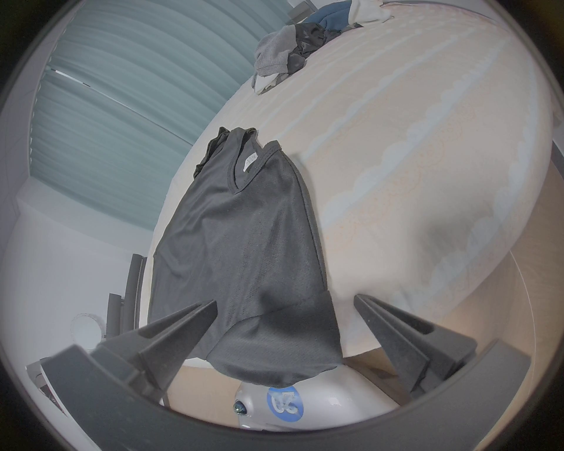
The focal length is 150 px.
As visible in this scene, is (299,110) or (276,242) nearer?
(276,242)

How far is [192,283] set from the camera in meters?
0.208

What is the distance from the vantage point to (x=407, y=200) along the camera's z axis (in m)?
0.075

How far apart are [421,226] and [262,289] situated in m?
0.118

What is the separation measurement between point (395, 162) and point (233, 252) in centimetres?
16.7

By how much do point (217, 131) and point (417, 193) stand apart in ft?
2.217

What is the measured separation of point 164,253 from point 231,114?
0.556 meters

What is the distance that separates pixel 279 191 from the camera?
0.145 m

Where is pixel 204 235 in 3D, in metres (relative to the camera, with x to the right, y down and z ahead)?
(-0.123, 0.016, 0.226)

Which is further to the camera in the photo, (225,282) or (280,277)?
(225,282)

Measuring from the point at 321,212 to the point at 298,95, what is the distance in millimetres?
231

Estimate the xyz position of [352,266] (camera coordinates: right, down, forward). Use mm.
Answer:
(44, 25, 87)

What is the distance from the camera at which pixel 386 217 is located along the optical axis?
8.2 cm

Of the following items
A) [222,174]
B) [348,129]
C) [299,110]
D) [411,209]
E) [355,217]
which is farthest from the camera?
[222,174]

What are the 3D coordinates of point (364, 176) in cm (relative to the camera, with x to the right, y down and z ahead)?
(5.9, -3.6, 9.9)

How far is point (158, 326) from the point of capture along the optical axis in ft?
0.161

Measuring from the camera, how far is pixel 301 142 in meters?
0.158

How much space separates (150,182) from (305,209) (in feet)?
7.280

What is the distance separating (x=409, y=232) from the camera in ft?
0.233

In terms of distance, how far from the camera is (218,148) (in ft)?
1.145

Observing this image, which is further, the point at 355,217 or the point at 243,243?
the point at 243,243

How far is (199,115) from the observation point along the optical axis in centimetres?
116.5

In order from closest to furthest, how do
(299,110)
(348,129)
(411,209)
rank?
(411,209) < (348,129) < (299,110)
